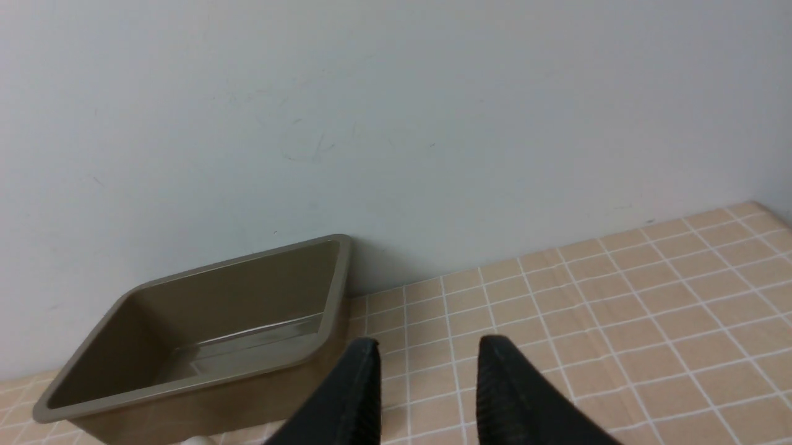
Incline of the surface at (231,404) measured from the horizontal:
75 deg
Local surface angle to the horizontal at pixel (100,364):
78 deg
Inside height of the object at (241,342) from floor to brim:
9.0 cm
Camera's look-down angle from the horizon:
25 deg
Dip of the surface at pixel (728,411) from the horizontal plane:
0 deg
